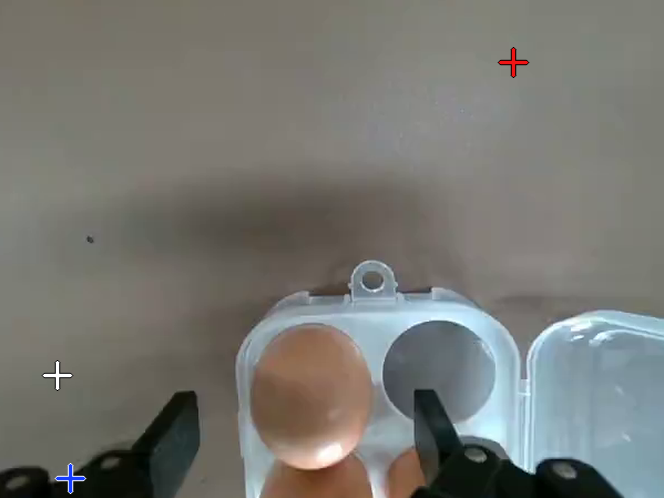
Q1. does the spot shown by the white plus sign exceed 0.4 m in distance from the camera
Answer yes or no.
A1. No

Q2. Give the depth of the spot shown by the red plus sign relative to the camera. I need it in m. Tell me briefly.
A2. It's 0.161 m away.

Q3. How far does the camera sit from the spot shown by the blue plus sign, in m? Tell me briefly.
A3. 0.102 m or so.

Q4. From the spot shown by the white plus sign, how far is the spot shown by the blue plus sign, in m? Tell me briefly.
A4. That's roughly 0.101 m.

